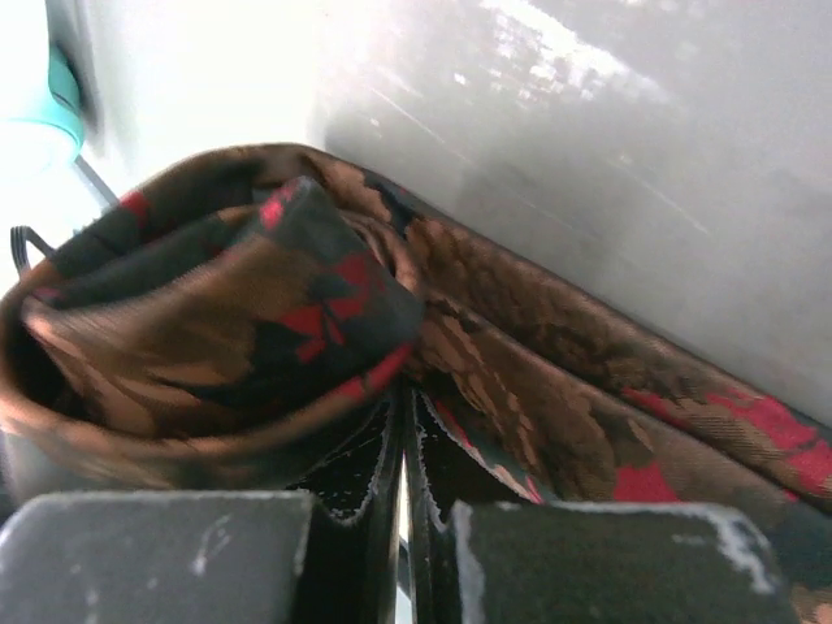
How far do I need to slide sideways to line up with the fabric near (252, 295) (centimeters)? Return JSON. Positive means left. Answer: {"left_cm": 2.0}
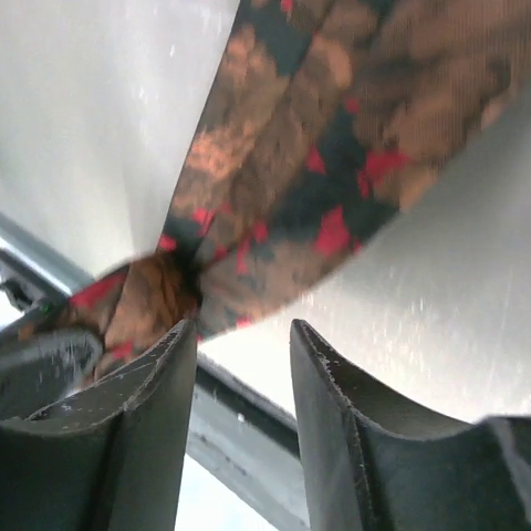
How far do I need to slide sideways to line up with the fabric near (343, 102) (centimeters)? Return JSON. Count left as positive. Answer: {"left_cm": -2.7}
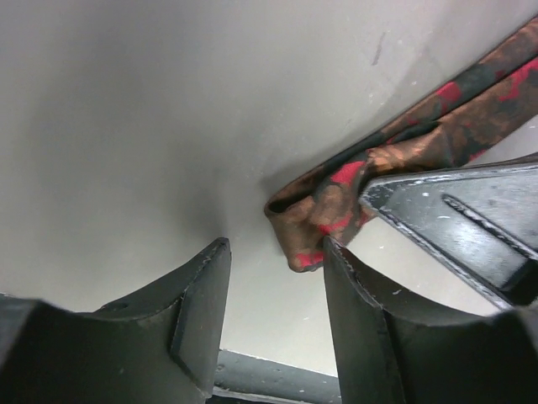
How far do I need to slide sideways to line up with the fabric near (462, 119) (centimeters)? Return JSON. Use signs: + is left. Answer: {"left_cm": -9.9}
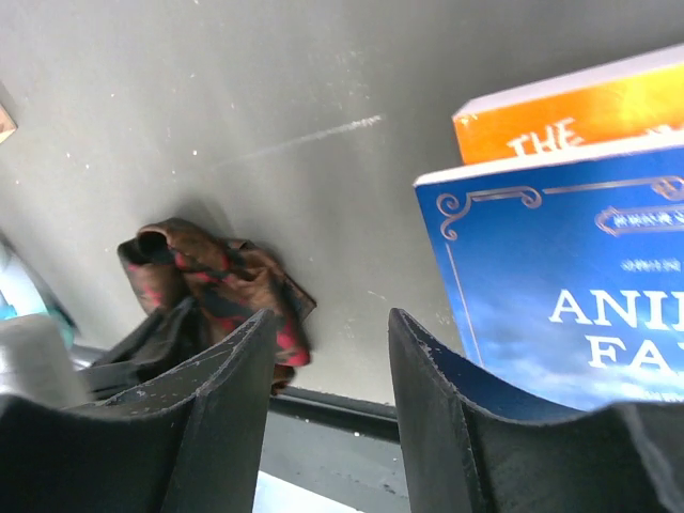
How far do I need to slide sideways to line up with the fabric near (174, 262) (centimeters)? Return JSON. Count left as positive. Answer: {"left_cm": 9.9}
